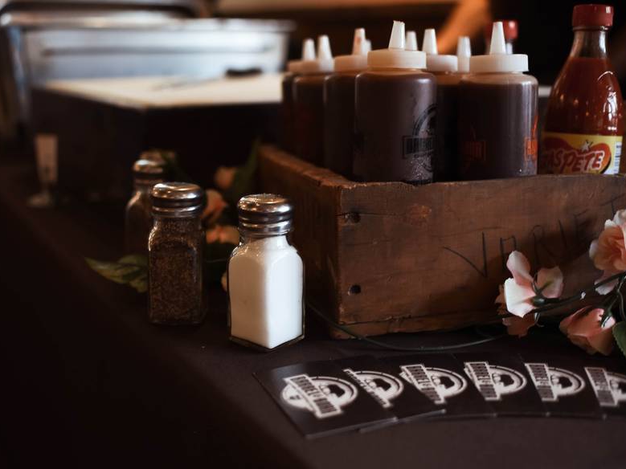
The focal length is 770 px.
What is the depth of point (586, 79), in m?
0.846
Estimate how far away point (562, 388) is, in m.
0.706
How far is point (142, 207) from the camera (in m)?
1.057
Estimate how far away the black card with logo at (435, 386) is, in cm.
71.2
